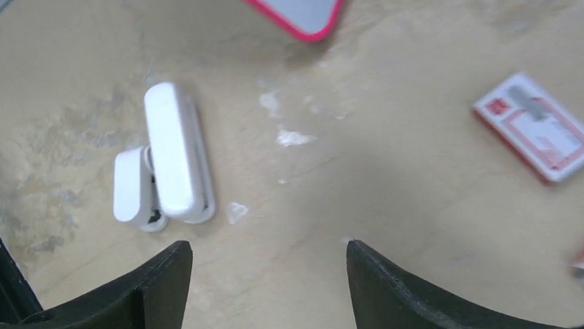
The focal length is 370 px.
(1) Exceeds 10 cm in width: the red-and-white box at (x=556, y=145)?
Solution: no
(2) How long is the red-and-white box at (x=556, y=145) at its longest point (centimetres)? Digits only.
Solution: 6.9
